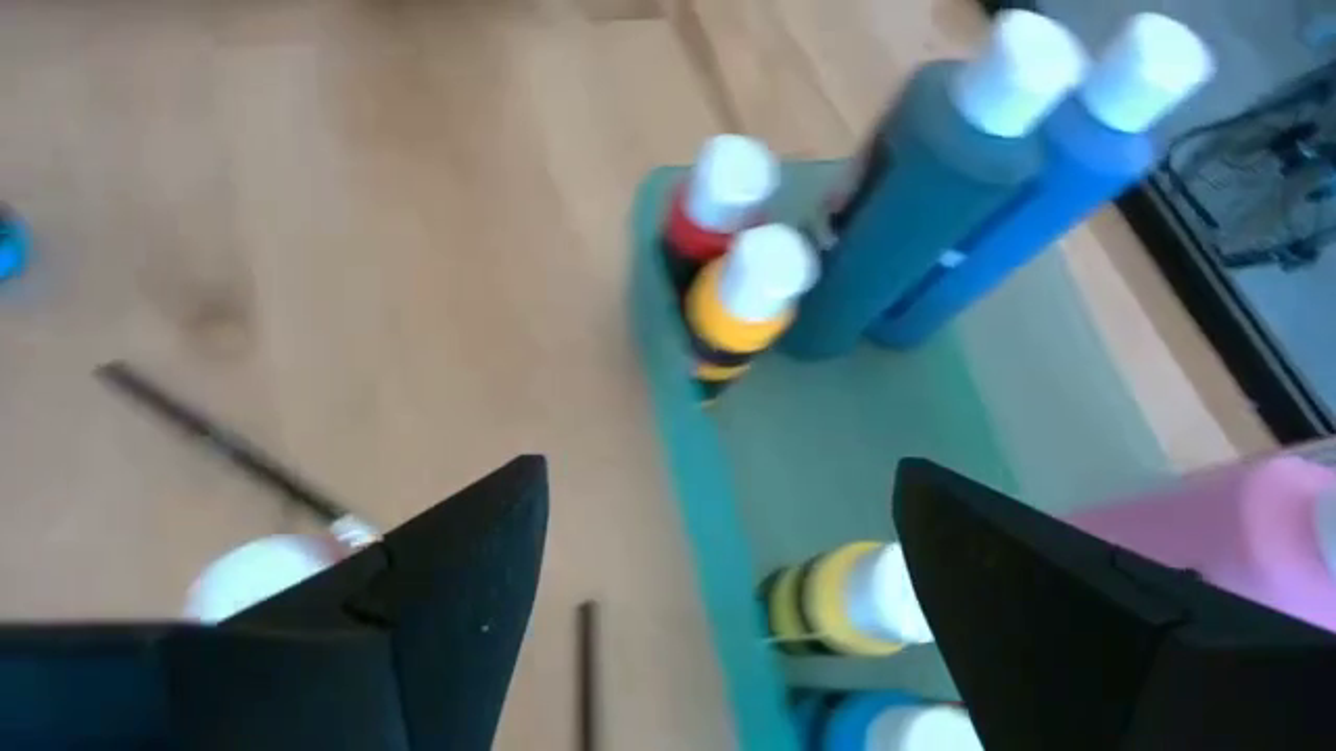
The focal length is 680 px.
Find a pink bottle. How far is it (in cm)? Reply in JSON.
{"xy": [1236, 524], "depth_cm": 17.5}
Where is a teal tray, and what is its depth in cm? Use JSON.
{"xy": [1005, 403], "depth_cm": 34.0}
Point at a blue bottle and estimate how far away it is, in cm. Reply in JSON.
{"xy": [948, 159], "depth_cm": 20.2}
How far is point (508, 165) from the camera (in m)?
0.327
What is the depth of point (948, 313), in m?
0.306
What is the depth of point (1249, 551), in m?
0.171
